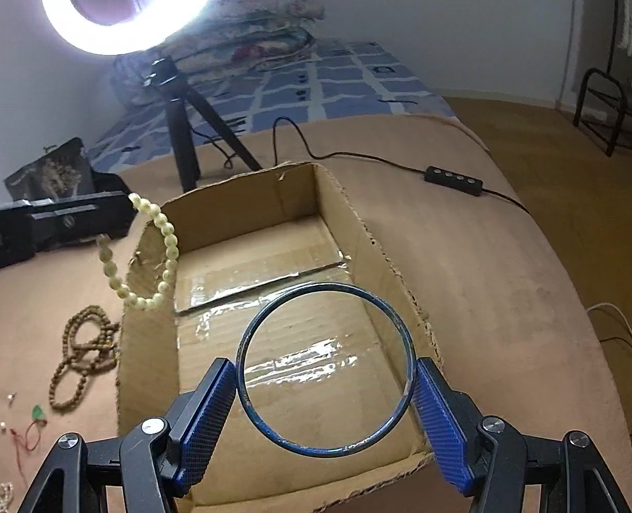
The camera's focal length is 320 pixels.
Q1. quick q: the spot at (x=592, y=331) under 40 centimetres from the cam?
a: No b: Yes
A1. b

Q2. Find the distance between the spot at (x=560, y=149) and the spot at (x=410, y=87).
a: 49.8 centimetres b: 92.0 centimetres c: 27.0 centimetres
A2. b

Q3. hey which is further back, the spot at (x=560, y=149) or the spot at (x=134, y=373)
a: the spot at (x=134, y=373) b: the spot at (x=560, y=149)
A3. b

